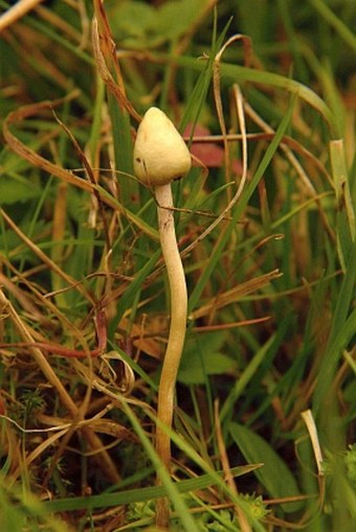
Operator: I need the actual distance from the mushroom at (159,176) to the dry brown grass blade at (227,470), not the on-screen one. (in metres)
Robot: approx. 0.059 metres
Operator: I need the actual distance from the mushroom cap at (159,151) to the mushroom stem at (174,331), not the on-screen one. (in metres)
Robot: approx. 0.037 metres
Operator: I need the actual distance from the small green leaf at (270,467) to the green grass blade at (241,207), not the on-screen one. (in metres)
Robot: approx. 0.055 metres
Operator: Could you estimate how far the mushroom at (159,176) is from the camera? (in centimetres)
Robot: approx. 24.9 centimetres
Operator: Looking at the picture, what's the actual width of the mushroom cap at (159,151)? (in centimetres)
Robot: approx. 0.9 centimetres
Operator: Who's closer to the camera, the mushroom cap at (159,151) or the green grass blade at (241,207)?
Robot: the mushroom cap
